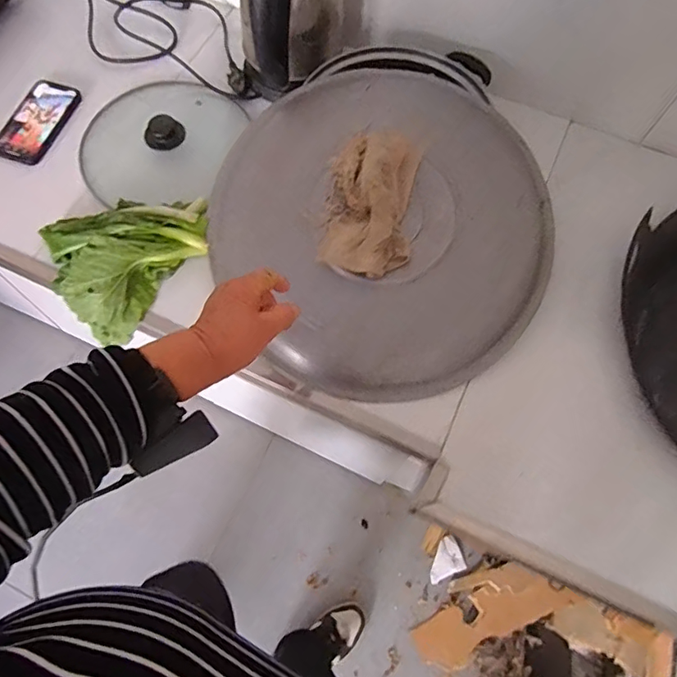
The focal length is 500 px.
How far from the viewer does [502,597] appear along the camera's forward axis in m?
1.07

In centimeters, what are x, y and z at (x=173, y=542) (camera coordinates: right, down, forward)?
(-36.4, 44.8, 106.7)

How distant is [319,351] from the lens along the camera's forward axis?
60.6 centimetres

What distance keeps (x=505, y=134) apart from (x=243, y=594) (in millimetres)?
1013

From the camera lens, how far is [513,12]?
2.484ft

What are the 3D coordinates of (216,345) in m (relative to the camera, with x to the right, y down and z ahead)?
(-0.098, 0.006, 0.396)

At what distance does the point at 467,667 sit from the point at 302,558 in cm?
40.6

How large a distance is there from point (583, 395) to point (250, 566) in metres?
0.81

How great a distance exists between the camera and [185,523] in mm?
1082

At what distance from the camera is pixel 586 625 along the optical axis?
1.04 meters

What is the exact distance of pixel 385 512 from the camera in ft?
3.73

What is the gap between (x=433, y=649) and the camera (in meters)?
1.05

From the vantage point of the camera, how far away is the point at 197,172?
0.77m

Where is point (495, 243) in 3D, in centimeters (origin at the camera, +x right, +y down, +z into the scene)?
(19.0, -11.6, 62.3)

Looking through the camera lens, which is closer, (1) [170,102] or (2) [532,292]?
(2) [532,292]

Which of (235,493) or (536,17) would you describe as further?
(235,493)

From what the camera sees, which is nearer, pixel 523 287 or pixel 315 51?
pixel 523 287

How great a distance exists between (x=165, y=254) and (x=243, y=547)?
74.4 cm

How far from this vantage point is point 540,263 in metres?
0.64

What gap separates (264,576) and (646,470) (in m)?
0.81

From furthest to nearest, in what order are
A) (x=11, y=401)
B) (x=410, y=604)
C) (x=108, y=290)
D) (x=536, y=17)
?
(x=410, y=604) > (x=536, y=17) > (x=108, y=290) > (x=11, y=401)

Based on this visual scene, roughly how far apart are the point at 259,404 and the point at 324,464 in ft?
0.77

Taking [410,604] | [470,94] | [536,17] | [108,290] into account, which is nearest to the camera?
[108,290]
